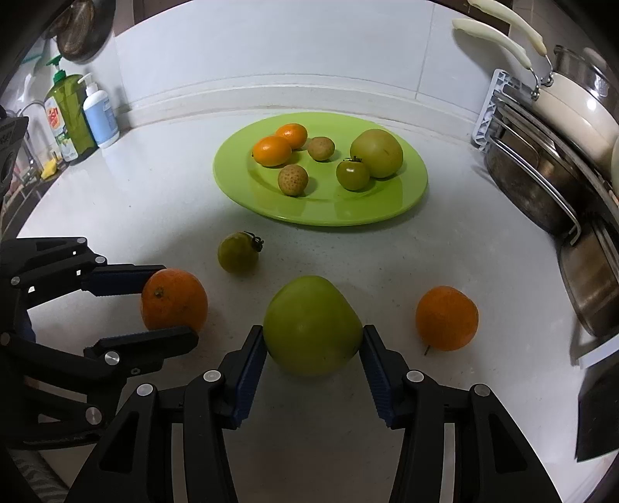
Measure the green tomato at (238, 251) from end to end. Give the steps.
Physical size ≈ 2.8 cm
Endpoints: (231, 272), (246, 232)
Size in the image = √((246 - 231)² + (272 - 232)²) = 43 px
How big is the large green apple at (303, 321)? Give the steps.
Physical size ≈ 4.5 cm
Endpoints: (281, 289), (337, 368)
Size in the image = √((337 - 281)² + (368 - 289)²) = 97 px
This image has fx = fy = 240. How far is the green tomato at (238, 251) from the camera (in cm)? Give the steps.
Distance = focal length × physical size / size in the image = 240 × 2.8 / 43 = 15.6 cm
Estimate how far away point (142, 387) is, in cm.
6.2
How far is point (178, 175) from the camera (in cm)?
23.0
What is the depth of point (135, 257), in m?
0.166
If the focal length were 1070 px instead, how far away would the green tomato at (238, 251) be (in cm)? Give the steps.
Distance = focal length × physical size / size in the image = 1070 × 2.8 / 43 = 69.7 cm
